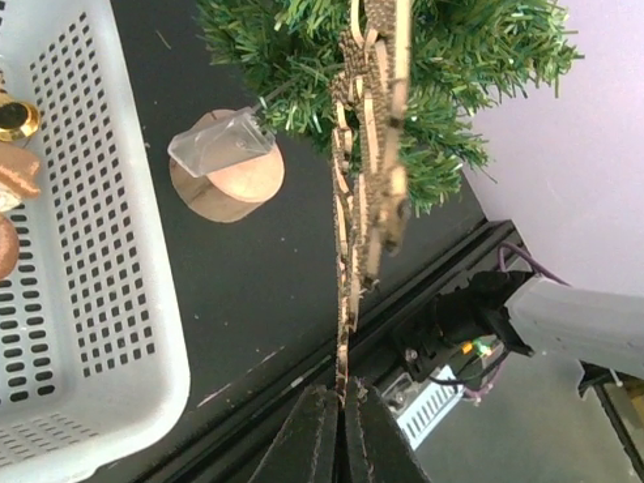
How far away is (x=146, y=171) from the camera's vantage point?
0.335 m

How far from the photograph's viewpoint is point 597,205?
77.5 cm

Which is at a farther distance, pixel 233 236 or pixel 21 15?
pixel 233 236

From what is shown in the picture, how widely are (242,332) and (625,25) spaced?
0.646 m

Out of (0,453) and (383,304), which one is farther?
(383,304)

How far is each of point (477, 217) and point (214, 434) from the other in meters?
0.546

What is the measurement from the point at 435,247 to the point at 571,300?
266mm

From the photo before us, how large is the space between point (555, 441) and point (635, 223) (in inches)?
13.53

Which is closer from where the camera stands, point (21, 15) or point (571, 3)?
point (21, 15)

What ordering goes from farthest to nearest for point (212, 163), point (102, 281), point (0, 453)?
point (212, 163), point (102, 281), point (0, 453)

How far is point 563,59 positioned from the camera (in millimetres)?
279

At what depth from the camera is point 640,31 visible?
26.16 inches

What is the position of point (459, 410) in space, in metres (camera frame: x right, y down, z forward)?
(0.165, 0.203, 0.614)

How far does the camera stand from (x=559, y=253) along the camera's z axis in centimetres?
83.9

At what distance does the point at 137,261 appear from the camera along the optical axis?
1.063 feet

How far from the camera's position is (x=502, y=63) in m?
0.278

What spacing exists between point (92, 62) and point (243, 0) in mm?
126

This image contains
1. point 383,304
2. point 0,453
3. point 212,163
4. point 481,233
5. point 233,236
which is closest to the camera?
point 0,453

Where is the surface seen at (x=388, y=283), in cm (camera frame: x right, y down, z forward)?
(8.1, 5.1, 61.8)

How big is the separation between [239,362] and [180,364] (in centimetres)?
15.0

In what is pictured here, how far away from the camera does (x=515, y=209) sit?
860mm

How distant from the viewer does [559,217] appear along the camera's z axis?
32.21 inches

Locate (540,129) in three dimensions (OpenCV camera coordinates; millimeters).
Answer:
(343, -175, 790)
